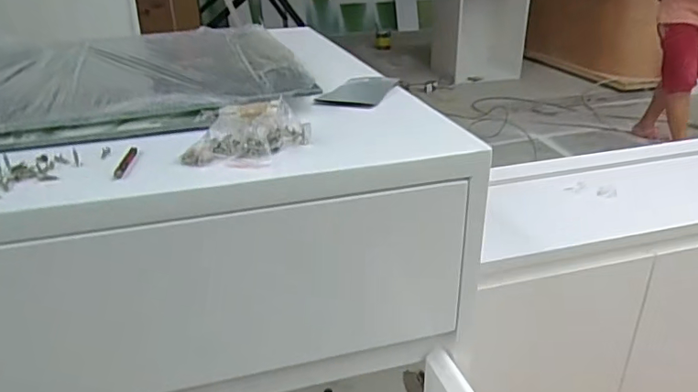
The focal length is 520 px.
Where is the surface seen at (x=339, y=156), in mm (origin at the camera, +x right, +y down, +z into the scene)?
(-8, -35, 458)

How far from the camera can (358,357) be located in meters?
0.566

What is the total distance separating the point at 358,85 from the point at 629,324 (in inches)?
33.00

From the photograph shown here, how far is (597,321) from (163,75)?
3.075 ft

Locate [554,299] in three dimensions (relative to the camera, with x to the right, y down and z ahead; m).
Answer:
(0.401, 0.201, 1.021)

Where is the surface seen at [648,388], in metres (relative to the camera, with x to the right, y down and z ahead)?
(0.636, 0.410, 1.113)

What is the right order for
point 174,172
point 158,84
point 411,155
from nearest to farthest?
point 174,172 → point 411,155 → point 158,84

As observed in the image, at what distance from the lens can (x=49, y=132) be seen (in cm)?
48.8

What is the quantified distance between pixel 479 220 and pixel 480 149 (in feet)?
0.225

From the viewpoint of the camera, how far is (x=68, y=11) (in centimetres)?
158.6

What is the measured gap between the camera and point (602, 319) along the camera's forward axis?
1068mm

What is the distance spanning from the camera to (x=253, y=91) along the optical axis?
0.553m

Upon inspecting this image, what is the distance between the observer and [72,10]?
1.593m

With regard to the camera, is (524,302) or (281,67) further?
(524,302)

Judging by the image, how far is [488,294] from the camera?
37.87 inches

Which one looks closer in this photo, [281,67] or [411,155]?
[411,155]

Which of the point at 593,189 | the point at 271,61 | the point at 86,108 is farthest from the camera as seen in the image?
the point at 593,189

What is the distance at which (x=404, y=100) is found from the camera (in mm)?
579

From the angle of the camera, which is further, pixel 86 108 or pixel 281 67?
pixel 281 67

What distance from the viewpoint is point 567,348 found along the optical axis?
41.04 inches

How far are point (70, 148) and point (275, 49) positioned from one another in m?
0.341

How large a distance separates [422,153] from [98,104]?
0.331 m

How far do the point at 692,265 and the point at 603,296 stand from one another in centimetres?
27.1
